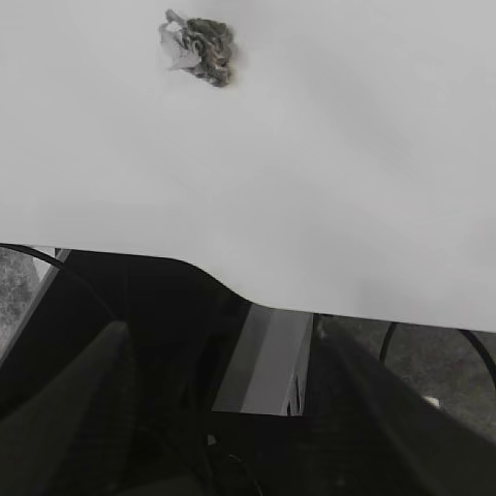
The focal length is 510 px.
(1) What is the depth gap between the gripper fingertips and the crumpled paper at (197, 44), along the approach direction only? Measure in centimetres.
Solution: 15.2
